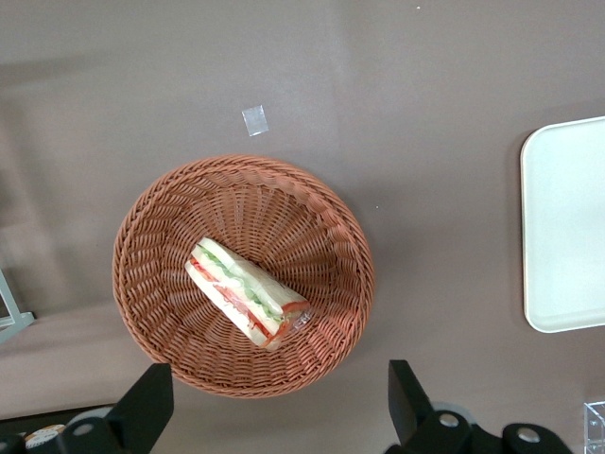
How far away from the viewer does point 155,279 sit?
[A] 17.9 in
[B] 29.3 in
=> [A]
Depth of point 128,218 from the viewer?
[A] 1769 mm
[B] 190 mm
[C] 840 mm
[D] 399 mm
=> [D]
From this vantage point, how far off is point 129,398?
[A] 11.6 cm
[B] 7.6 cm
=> [A]
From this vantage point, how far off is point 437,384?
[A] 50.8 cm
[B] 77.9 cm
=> [A]
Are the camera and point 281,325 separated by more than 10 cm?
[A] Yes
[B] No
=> [A]
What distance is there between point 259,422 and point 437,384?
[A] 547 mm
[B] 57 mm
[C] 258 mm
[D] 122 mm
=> [C]
